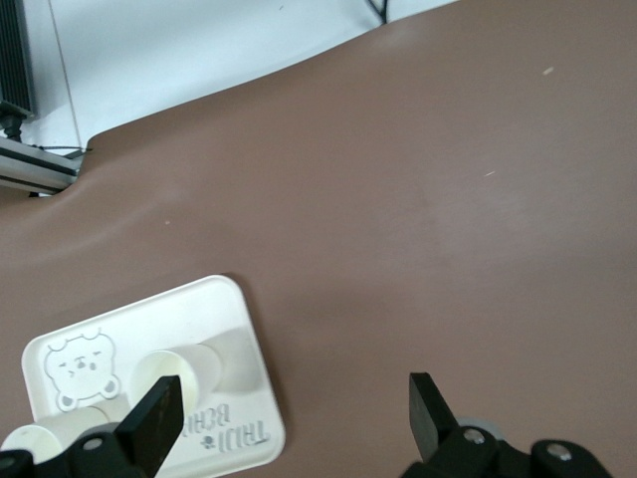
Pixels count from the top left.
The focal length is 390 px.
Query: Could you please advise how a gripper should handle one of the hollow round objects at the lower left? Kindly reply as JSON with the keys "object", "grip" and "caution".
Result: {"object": "white cup-like object", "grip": "close the fingers gently on opposite sides of its wall", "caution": "use light force so it is not crushed, and avoid knocking the other one nearby"}
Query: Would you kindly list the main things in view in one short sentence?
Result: There are two white cup-like objects, a white tray with a bear drawing, a brown surface, black gripper fingers, and part of a metal frame over a pale floor.
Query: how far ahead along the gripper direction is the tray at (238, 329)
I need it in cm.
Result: 28.2 cm.
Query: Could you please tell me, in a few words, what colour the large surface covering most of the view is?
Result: Dull brown.
